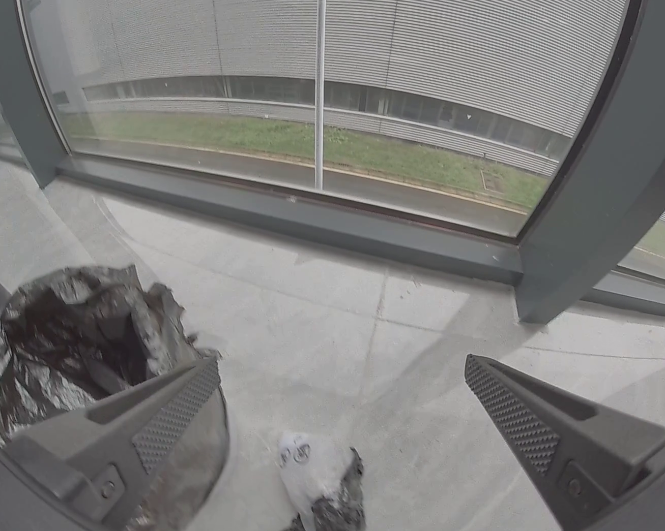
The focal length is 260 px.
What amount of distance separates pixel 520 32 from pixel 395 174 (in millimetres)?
314

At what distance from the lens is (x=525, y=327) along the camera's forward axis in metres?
0.419

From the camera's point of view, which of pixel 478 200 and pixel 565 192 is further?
pixel 478 200

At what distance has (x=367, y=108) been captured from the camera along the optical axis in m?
0.385

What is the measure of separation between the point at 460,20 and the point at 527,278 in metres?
0.442

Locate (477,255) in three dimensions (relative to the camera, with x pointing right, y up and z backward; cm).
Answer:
(27.1, 1.2, -45.8)

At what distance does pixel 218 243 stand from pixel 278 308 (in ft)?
0.650

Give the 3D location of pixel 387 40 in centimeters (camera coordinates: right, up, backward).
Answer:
(8.0, 32.0, -29.2)

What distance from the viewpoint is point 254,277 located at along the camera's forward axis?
47.1cm

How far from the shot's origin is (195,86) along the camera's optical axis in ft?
1.366

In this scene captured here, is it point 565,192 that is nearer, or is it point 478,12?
point 478,12

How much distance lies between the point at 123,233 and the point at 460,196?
73.3 cm

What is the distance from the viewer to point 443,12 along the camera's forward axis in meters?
0.239

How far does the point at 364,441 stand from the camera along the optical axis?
32.3 cm

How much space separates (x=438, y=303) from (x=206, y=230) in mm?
484

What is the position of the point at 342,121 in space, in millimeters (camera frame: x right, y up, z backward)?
(17, 247, -412)

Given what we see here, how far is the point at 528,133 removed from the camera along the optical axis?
0.329 metres

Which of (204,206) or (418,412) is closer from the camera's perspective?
(418,412)

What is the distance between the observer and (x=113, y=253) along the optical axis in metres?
0.482

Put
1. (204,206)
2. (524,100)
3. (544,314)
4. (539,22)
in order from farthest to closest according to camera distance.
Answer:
(204,206) > (544,314) > (524,100) > (539,22)

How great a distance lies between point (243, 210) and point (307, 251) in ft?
0.508

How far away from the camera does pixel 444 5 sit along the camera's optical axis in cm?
23.1

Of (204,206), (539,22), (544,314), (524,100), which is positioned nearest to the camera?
(539,22)
